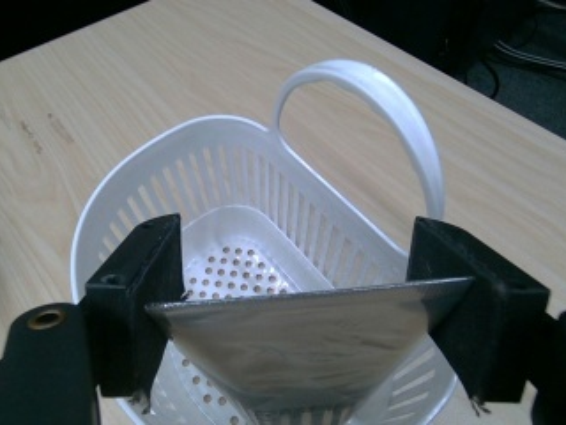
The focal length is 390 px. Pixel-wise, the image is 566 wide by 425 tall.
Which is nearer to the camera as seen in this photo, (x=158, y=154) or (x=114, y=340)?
(x=114, y=340)

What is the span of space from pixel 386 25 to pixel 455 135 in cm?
124.8

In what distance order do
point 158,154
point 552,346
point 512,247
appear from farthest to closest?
point 512,247 → point 158,154 → point 552,346

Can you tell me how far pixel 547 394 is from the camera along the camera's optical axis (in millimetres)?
66

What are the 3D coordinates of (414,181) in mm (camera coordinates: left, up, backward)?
(-100, 24, -300)

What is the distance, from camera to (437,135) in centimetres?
32.8

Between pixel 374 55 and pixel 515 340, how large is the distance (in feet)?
1.214

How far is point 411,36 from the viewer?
1.343 m

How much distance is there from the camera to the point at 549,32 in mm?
1614

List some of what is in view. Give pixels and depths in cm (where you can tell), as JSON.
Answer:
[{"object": "hoop handle", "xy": [374, 85]}, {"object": "flat grey sheet", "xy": [299, 340], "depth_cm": 7.7}]

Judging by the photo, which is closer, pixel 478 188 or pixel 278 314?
pixel 278 314

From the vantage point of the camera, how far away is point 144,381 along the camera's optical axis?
7.3cm

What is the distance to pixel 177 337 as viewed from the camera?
7.4cm

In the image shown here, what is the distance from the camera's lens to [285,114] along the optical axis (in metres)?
0.342

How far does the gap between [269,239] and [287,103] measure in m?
0.154

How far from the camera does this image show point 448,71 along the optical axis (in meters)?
1.352

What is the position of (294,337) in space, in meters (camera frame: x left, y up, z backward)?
(-0.002, -0.024, -0.076)

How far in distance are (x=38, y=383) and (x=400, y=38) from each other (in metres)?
1.542
